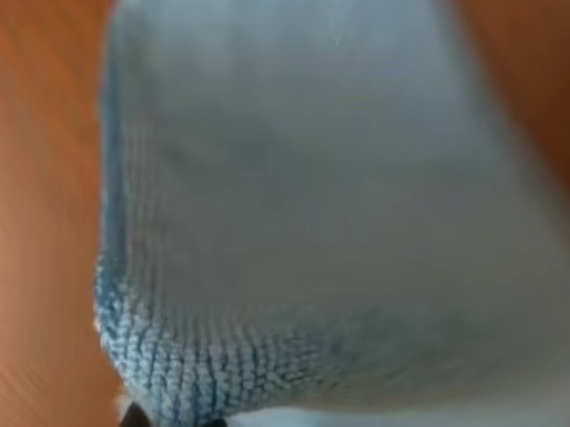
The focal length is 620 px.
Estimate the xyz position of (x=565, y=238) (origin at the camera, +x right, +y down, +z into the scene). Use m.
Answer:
(0.128, 0.012, 0.317)

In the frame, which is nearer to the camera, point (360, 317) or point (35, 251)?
point (35, 251)

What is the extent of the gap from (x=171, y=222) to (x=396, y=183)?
10.6 centimetres

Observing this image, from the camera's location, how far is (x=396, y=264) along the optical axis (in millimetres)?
301

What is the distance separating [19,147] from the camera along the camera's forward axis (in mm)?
265

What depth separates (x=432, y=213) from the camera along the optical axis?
1.001ft

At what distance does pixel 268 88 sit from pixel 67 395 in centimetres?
17.2

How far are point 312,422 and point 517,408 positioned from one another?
9.9 cm

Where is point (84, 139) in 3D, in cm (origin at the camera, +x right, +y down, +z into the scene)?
(-9.1, -3.4, 27.0)

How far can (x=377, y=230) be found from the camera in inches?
11.79

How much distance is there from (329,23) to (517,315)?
162 millimetres

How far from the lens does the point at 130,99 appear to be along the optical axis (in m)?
0.27

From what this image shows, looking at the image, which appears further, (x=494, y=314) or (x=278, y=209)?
(x=494, y=314)

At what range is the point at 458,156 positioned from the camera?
30.5 centimetres

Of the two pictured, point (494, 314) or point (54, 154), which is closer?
point (54, 154)

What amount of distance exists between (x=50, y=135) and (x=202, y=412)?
21.5cm

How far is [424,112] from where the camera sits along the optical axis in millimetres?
301

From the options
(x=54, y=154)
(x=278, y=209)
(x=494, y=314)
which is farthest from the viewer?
(x=494, y=314)

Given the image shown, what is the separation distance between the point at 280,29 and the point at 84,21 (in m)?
0.09

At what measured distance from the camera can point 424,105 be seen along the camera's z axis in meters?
0.30

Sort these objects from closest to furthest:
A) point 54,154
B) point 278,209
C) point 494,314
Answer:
point 54,154 → point 278,209 → point 494,314

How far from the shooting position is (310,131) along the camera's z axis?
0.958ft

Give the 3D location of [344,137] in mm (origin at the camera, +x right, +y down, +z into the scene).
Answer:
(26, -35, 295)
